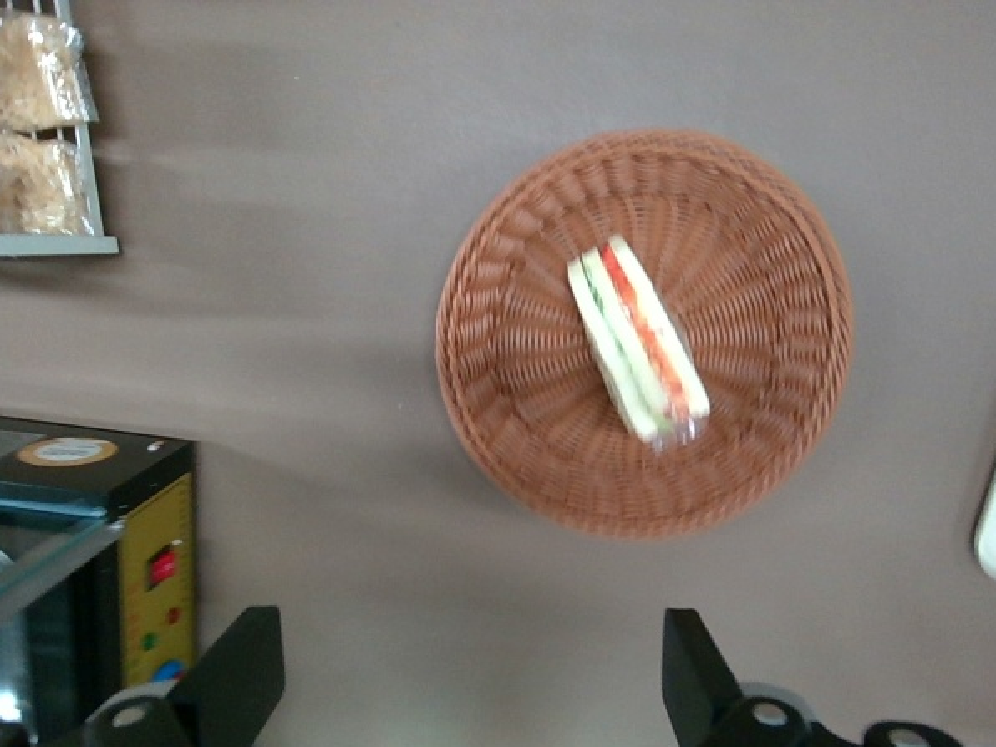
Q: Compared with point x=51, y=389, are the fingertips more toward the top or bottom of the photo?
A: bottom
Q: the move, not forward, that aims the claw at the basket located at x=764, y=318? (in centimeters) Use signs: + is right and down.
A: [+19.4, -6.6]
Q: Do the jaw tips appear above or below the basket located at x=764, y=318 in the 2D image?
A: below
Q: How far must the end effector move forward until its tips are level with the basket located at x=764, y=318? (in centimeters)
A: 33.9
